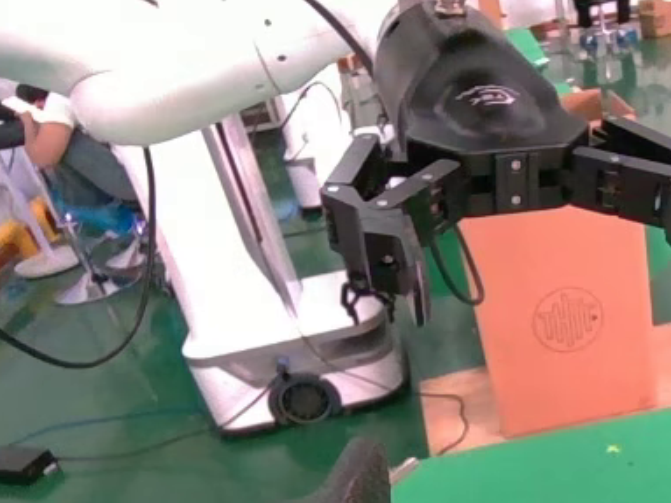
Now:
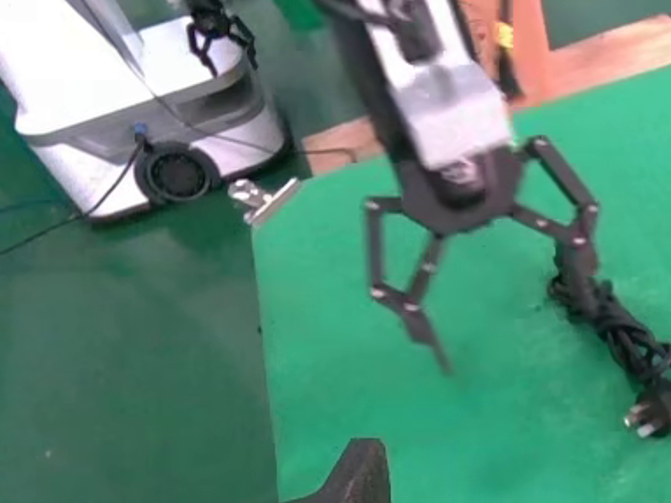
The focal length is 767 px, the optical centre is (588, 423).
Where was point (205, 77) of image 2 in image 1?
[347, 324]
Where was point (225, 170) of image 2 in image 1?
[346, 401]
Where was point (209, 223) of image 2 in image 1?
[322, 446]
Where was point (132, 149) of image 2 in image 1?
[272, 377]
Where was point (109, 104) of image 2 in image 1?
[262, 339]
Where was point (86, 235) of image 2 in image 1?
[215, 444]
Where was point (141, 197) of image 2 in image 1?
[269, 416]
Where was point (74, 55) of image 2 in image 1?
[245, 297]
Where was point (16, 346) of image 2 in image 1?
out of view
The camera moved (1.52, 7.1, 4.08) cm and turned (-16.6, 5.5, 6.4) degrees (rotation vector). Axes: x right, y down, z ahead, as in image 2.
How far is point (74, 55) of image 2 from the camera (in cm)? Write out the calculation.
Match in image 1: (245, 297)
Lens distortion: too large to triangulate
Depth ≈ 180.6 cm
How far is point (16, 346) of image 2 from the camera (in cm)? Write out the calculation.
Match in image 1: out of view, so can't triangulate
Depth ≈ 184.9 cm
